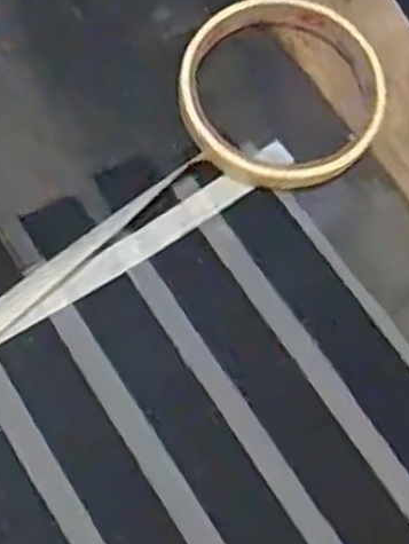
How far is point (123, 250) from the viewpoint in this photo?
0.339 meters

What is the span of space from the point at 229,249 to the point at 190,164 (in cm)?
3.9

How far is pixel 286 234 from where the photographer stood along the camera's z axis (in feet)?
1.163

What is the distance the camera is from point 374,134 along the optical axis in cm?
35.8

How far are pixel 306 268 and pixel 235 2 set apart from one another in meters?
0.123

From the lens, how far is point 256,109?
1.195 feet

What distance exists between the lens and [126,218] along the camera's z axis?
33.8 cm

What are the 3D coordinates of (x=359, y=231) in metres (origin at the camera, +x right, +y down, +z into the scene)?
(0.064, -0.017, 0.358)

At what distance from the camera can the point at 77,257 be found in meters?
0.333

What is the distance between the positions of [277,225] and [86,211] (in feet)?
0.263

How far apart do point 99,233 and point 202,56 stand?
0.094m

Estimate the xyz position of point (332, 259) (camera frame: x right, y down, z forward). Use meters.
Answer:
(0.052, -0.006, 0.353)

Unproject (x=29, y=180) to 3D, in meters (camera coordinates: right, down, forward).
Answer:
(-0.074, -0.039, 0.346)

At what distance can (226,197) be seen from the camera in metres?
0.355

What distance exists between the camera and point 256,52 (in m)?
0.368

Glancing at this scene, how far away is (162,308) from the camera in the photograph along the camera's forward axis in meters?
0.340
